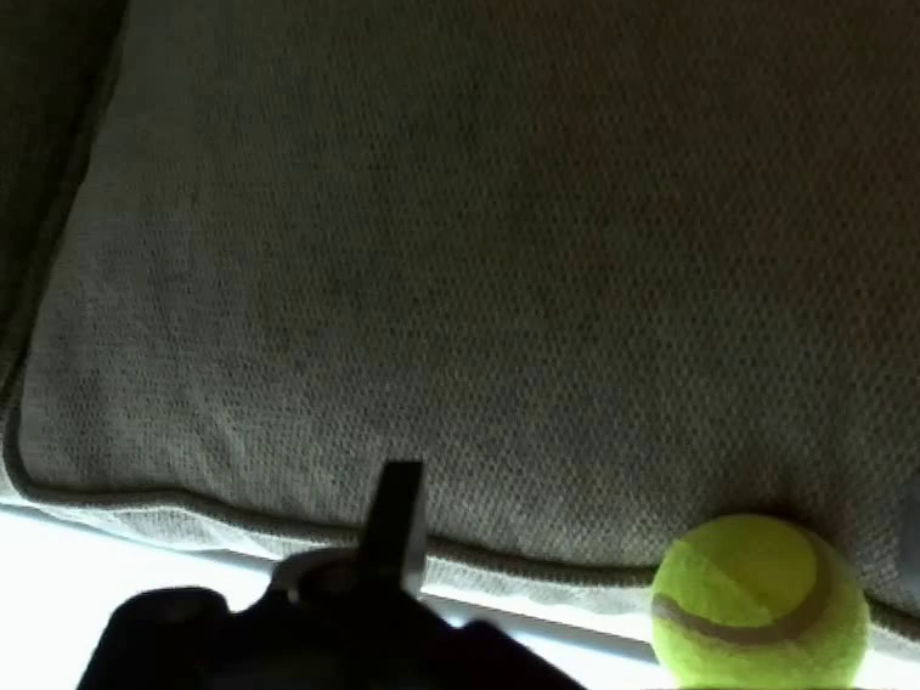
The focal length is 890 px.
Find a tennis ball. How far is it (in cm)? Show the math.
Position in the image: (761, 609)
Edges: (650, 603), (868, 603)
Size in the image = 868 - 650 = 218 px
Real size ≈ 6.0 cm
Depth = focal length * real size / size in the image = 890 * 6.0 / 218 = 24.5 cm
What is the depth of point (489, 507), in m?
0.30
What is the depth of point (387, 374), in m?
0.29
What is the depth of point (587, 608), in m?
0.34
